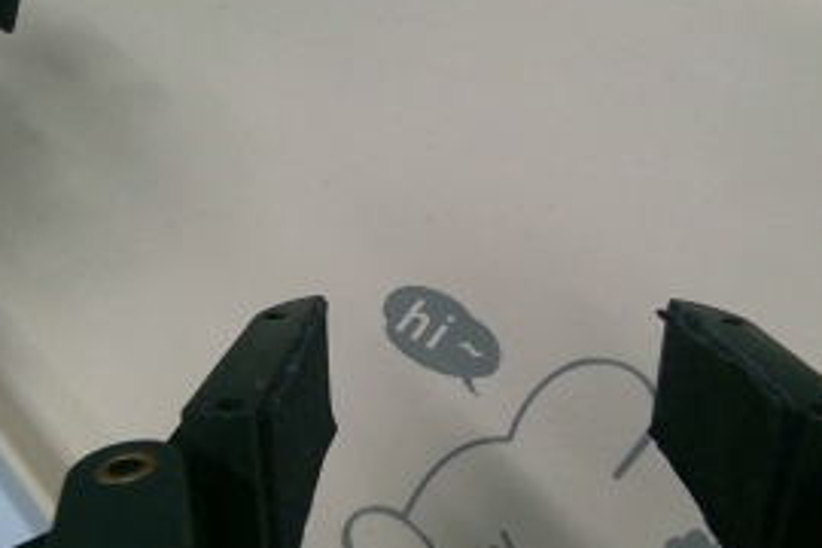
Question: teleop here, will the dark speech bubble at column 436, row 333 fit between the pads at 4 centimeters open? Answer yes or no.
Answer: yes

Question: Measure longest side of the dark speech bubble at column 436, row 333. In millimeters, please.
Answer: around 33 millimeters

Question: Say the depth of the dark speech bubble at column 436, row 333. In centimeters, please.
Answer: around 15.6 centimeters

